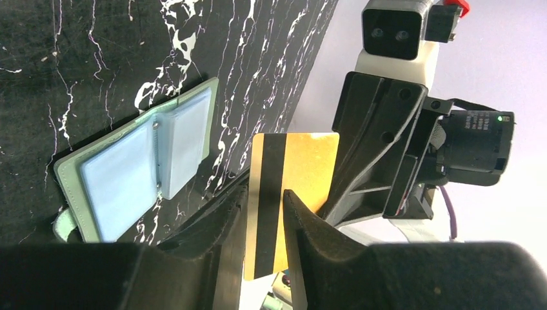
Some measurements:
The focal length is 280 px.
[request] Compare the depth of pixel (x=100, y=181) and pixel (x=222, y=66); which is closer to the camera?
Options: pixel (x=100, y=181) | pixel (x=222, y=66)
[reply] pixel (x=100, y=181)
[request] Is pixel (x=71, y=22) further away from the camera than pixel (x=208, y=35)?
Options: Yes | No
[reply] No
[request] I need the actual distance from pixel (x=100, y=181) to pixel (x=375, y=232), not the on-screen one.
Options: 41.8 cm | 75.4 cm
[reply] 75.4 cm
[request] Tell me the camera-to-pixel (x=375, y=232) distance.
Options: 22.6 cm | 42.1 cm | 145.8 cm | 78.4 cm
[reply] 78.4 cm
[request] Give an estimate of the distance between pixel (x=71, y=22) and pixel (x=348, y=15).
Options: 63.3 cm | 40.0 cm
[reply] 63.3 cm
